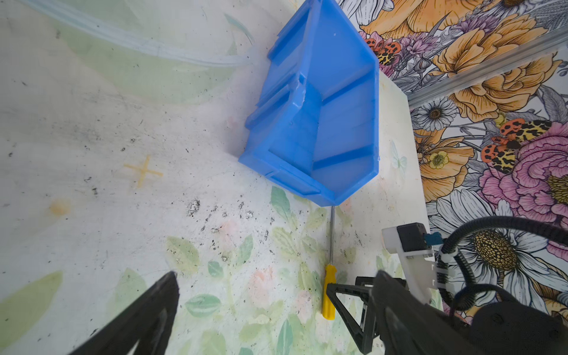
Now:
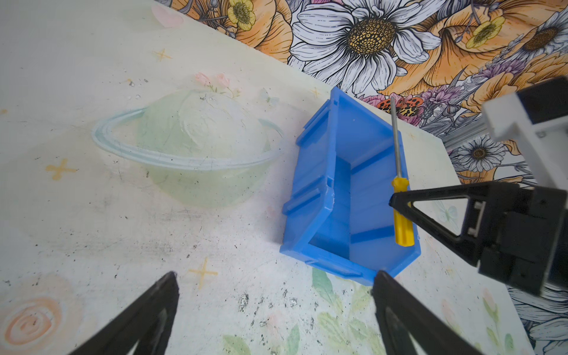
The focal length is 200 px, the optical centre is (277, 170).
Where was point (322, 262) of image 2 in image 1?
[283, 175]
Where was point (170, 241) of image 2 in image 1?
[97, 128]
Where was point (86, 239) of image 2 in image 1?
out of view
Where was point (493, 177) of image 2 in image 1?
[441, 137]
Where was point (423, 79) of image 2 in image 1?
[407, 20]
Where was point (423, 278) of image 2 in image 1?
[370, 210]
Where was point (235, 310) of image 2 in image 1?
[183, 214]
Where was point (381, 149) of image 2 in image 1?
[357, 76]
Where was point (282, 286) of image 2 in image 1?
[238, 198]
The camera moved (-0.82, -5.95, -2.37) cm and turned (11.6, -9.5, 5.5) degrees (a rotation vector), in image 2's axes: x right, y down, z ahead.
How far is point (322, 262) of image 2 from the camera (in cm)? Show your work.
In image 1: (283, 175)
Lens distortion: small, but non-square pixels can throw off triangulation
Depth: about 26.1 cm
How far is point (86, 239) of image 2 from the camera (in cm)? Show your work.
In image 1: out of view, so can't triangulate
Depth: about 20.2 cm
